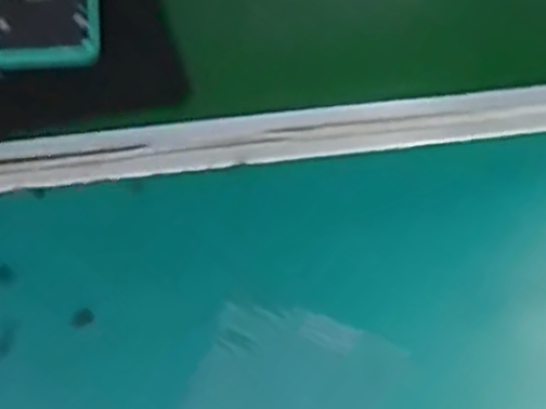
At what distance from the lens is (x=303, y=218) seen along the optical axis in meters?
0.552

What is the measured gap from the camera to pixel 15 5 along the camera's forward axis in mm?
551

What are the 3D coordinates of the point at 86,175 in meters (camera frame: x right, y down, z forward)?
(-0.117, -0.018, 0.505)

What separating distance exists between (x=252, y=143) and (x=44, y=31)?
0.161m

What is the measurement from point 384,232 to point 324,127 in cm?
8.2

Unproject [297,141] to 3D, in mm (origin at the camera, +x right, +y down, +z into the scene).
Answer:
(16, -43, 549)

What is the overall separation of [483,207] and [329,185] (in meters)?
0.106

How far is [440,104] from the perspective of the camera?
590 mm

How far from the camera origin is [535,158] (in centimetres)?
56.6

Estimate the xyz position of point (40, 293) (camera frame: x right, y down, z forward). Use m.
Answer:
(-0.136, 0.052, 0.479)

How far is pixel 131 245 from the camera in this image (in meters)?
0.507

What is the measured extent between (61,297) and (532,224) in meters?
0.313

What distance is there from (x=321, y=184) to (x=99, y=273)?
15.8cm

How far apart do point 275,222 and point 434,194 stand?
111mm

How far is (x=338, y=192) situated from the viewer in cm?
55.5

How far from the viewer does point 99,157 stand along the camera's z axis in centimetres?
51.3

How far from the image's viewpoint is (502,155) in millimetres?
566

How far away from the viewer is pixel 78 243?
0.491 metres
